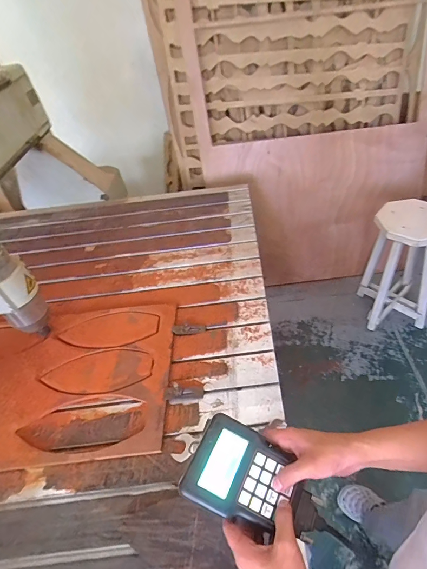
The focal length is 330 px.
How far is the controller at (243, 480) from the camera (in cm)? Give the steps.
Edge pixels: (193, 453), (285, 496)
Real size ~ 13.5 cm
Size in pixels = sqrt((285 - 193)**2 + (496 - 453)**2) = 102 px
Distance = focal length * real size / size in pixels = 330 * 13.5 / 102 = 43.7 cm
